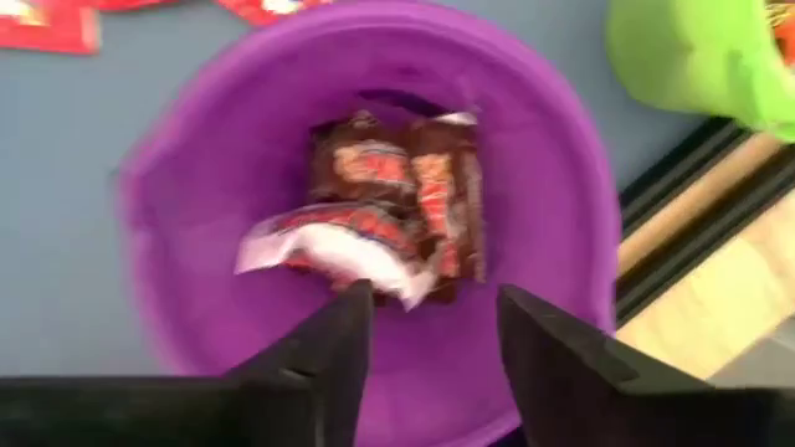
Which side of the red candy packet located at (47, 25), left or right from the camera's view, is farther from the brown candy bar located at (360, 162) for a hand to reach in? Answer: left
Numbering the items starting from the image's right edge, which gets number 1, the red candy packet located at (47, 25) or the brown candy bar located at (360, 162)? Answer: the brown candy bar
If the items were listed from top to bottom as they appear in the image, would the brown candy bar located at (360, 162) come before the red candy packet located at (47, 25)? Answer: no
